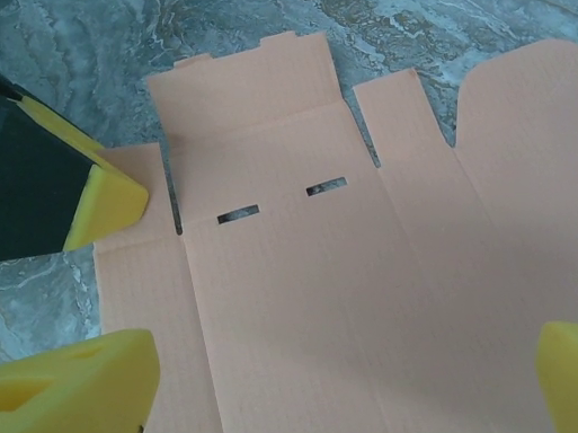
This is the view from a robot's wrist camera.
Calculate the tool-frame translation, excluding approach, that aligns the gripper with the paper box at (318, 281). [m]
Move 0.012 metres to the left and 0.057 metres down.
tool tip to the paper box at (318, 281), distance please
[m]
I estimate 0.111 metres.
